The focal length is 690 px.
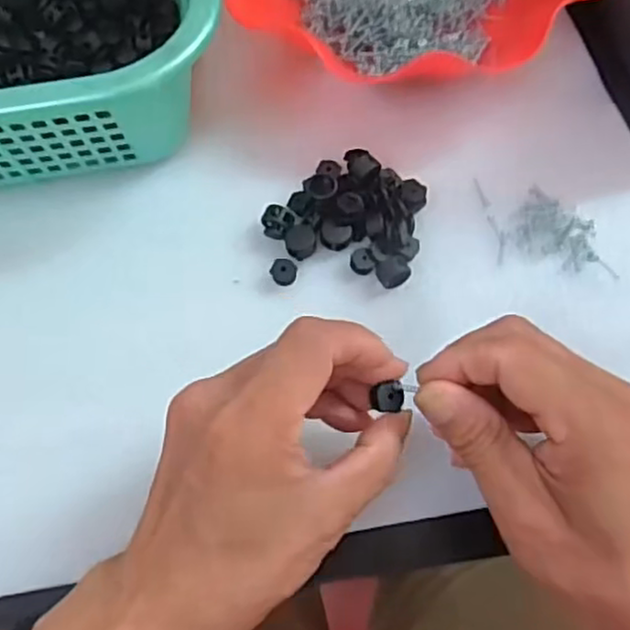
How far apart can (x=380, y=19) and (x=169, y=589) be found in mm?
337

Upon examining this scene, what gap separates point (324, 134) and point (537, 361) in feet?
0.669

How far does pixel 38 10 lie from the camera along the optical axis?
0.418 m

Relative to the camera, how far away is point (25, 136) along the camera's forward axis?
34.5cm

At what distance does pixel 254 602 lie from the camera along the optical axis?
251mm

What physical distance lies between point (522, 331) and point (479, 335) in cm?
1.7

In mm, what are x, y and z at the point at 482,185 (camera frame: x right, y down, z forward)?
(95, -74, 388)

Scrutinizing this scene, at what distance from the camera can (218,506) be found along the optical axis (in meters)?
0.241

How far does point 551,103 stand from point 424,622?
1.196ft

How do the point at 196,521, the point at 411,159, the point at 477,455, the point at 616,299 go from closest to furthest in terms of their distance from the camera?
the point at 196,521
the point at 477,455
the point at 616,299
the point at 411,159

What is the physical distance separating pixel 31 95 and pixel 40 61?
0.133 m

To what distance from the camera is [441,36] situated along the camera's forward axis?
41.6cm

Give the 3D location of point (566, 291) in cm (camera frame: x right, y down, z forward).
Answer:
(13.1, -1.3, 36.2)

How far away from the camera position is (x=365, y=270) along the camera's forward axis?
36.6cm

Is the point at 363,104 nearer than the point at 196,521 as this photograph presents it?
No

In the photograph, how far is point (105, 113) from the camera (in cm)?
33.6

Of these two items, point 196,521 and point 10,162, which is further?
point 10,162

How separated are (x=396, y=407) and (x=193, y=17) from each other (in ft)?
0.666

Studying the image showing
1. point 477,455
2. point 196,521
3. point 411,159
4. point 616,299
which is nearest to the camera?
point 196,521

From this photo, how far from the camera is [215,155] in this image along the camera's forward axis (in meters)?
0.401

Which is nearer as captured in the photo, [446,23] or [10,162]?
[10,162]

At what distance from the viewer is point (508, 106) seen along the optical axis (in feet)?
1.328

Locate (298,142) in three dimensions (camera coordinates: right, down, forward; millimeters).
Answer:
(-10, -103, 401)
